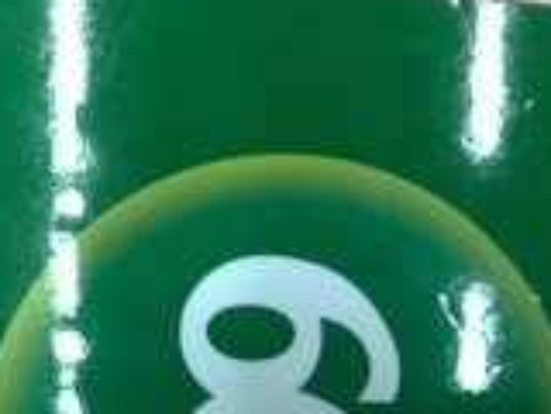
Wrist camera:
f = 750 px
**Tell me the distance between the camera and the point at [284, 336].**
2.9 inches

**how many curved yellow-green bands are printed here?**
there is one yellow-green band.

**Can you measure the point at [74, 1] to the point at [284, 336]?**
1.5 inches

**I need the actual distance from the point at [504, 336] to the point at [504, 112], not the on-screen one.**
0.9 inches

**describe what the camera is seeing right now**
it's a close-up of a glossy green surface that fills nearly the whole view. a yellow-green arc curves across it, with part of a pale printed character below, cut off by the bottom edge. bright white glare shows up on the left and right sides.

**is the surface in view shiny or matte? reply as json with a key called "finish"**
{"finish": "shiny"}

